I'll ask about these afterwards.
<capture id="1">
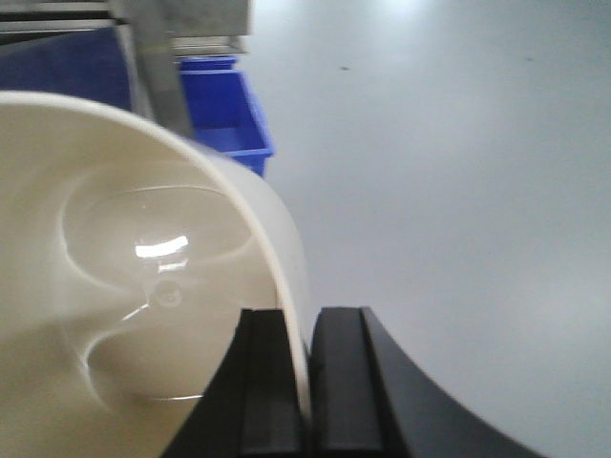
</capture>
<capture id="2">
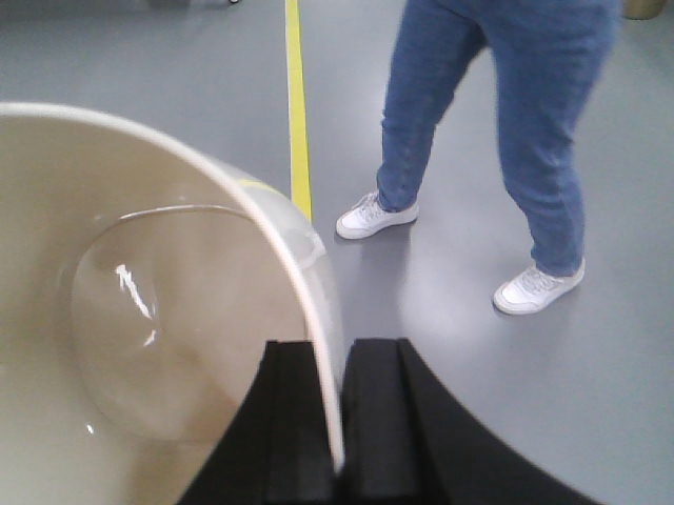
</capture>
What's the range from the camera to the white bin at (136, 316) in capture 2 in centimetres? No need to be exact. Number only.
19
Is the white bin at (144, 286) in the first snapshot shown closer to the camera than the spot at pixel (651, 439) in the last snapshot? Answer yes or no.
Yes.
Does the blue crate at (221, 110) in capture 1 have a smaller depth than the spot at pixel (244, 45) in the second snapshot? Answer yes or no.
Yes.
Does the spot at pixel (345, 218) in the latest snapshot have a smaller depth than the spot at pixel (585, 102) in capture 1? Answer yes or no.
Yes.
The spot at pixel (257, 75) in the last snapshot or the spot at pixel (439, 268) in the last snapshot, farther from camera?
spot at pixel (257, 75) in the last snapshot
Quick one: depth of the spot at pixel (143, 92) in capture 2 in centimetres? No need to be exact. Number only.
188
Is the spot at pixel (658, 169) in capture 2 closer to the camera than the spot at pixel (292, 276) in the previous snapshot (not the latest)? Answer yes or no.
No.
